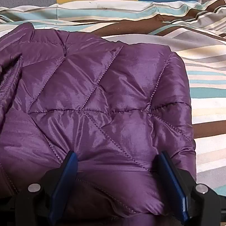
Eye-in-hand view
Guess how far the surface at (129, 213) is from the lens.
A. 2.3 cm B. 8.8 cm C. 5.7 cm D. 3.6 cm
B
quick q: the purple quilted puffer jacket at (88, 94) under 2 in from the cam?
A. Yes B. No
B
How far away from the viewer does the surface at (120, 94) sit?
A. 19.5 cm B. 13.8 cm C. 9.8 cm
B
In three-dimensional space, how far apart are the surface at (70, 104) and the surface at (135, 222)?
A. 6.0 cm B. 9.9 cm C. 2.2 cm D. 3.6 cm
B
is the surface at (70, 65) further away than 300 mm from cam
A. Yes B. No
B
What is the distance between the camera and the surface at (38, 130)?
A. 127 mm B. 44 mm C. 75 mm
A
